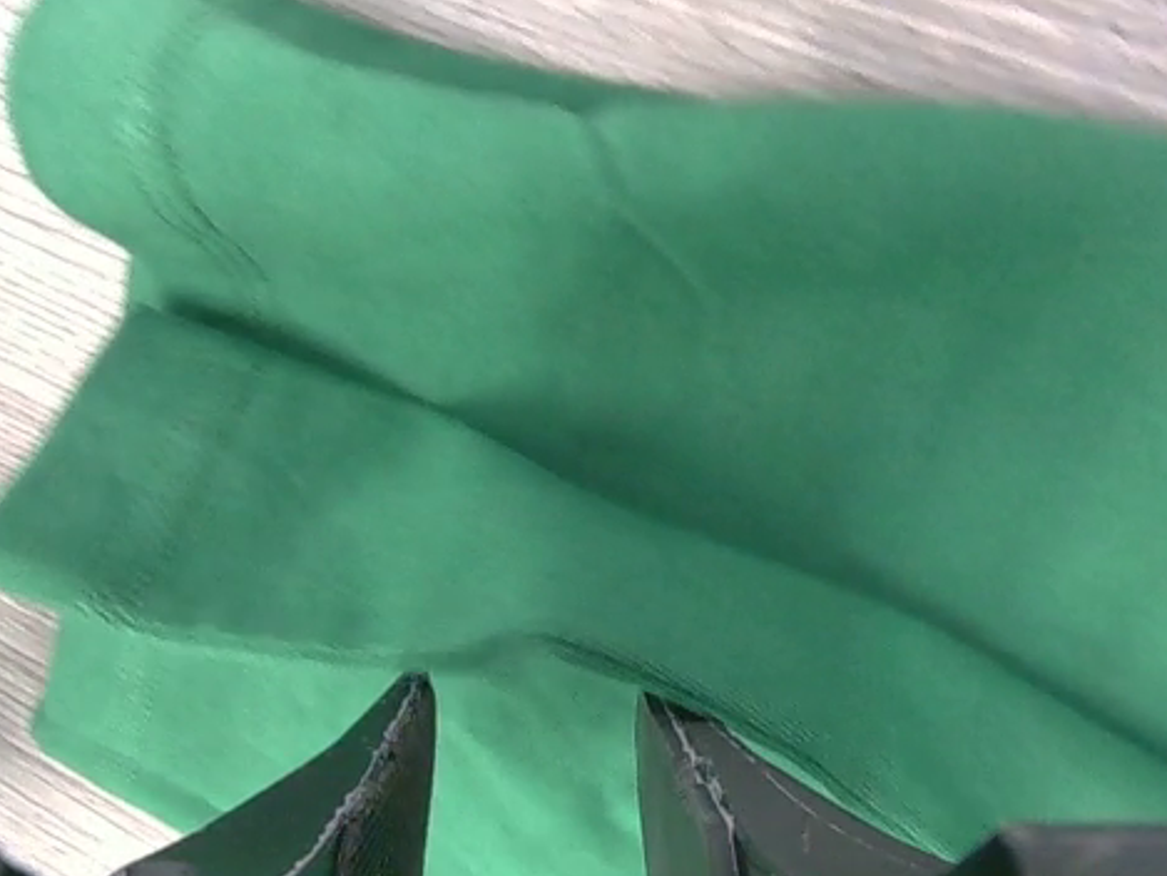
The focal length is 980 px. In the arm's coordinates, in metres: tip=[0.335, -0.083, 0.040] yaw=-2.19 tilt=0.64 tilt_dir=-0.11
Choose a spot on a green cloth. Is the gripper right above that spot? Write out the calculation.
Green cloth: pixel (897, 436)
Going straight down, the gripper lands at: (583, 649)
Offset right in the picture ≈ 0.047 m
Offset up in the picture ≈ 0.039 m
Picture right, in the arm's axes = (cos(yaw), sin(yaw)) = (cos(-2.19), sin(-2.19)) = (-0.580, -0.814)
Picture up, in the arm's axes = (-sin(yaw), cos(yaw)) = (0.814, -0.580)
Move = offset right · picture right + offset up · picture up = 0.047 · (-0.580, -0.814) + 0.039 · (0.814, -0.580) = (0.004, -0.061) m
New position = tip + move = (0.335, -0.083) + (0.004, -0.061) = (0.339, -0.144) m
Length of the move = √(0.004² + (-0.061)²) = 0.061 m
Lined up (within 0.02 m)? 0.061 ≥ 0.02, so no
